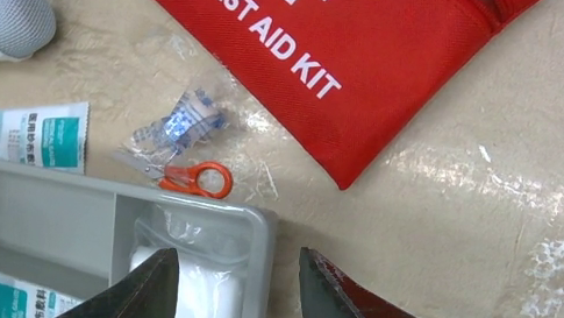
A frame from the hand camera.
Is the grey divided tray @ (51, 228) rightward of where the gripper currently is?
no
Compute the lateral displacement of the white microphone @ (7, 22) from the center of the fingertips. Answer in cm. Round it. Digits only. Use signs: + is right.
-15
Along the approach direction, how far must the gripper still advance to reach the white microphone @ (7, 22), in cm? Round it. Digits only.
20
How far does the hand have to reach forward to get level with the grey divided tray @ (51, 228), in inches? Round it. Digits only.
4
